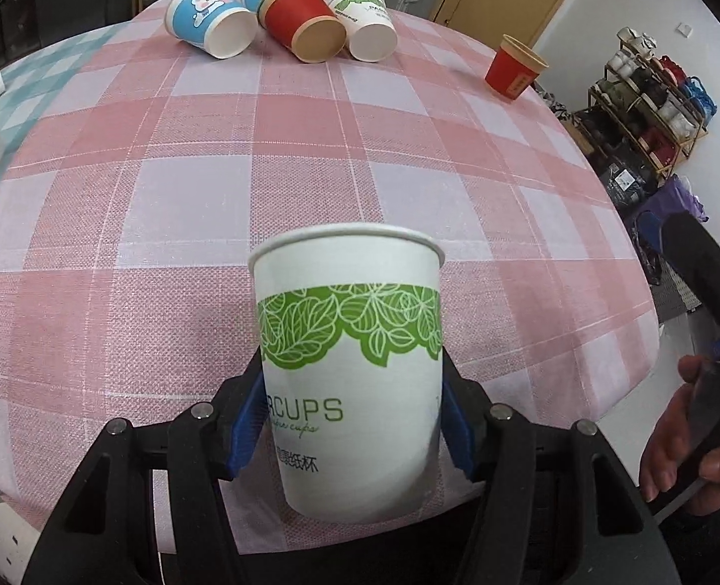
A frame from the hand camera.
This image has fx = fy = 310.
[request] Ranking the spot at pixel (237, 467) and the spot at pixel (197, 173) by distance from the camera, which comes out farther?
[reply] The spot at pixel (197, 173) is further.
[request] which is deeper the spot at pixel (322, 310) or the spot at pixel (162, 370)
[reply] The spot at pixel (162, 370) is further away.
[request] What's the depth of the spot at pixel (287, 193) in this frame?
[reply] Looks like 168 mm.
